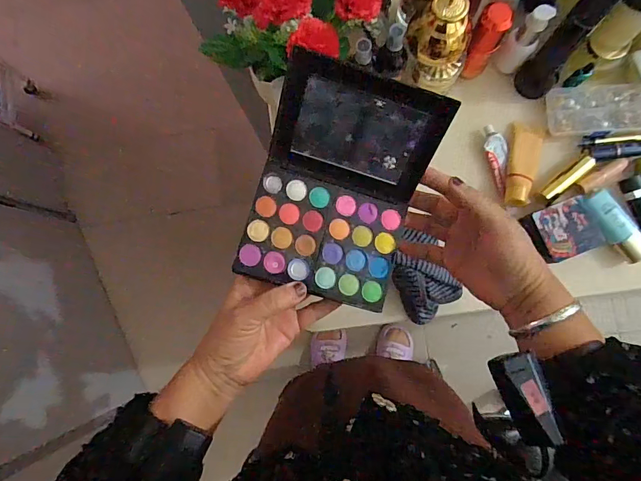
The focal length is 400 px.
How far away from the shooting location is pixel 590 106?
0.534 meters

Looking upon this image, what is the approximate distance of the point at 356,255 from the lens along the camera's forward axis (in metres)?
0.368

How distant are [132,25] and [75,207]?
3.580ft

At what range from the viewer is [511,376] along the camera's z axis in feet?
1.029

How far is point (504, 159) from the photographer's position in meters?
0.533

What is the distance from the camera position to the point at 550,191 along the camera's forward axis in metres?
0.521

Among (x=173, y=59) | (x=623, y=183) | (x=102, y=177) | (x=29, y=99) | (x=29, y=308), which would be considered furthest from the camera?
(x=173, y=59)

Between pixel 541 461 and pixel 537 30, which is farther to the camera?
pixel 537 30

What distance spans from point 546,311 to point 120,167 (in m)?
1.783

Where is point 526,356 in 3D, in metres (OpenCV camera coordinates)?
(0.164, 0.092, 0.315)

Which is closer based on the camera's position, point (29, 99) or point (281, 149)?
point (281, 149)

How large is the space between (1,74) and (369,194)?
1.472 metres

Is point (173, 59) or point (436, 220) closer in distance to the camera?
point (436, 220)

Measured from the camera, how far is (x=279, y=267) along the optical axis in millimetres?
360

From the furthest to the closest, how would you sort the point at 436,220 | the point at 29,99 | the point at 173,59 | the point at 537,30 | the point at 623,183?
the point at 173,59, the point at 29,99, the point at 623,183, the point at 537,30, the point at 436,220

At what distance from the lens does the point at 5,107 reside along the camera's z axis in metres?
1.308

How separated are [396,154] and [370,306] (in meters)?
0.140

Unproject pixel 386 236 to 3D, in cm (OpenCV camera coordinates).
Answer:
(6.3, -0.4, 37.4)

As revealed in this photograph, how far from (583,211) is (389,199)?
29.5 centimetres

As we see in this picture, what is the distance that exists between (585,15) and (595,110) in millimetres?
126

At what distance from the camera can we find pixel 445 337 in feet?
4.036

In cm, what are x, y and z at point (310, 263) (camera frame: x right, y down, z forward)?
(-0.9, 2.1, 36.3)

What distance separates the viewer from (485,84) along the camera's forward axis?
1.875 feet
